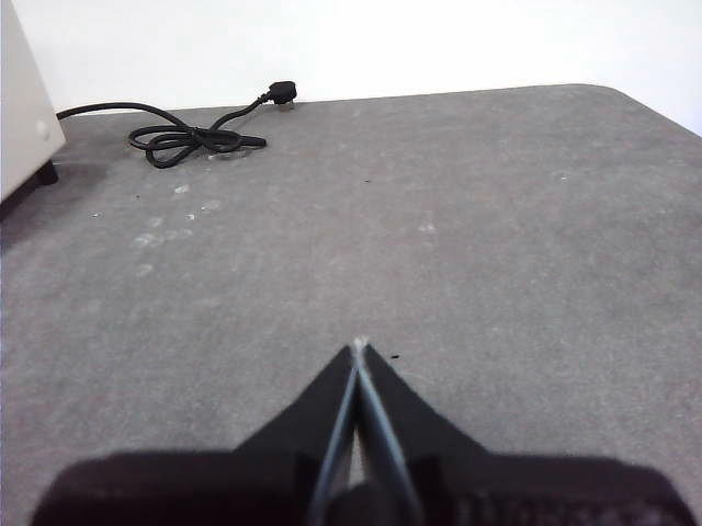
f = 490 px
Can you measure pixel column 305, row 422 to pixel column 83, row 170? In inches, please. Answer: 21.8 in
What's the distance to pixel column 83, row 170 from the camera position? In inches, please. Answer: 21.3 in
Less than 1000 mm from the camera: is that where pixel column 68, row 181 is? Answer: Yes
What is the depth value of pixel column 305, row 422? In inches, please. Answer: 3.4 in
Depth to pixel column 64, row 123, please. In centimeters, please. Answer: 67.5 cm
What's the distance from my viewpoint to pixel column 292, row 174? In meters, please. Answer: 0.517 m
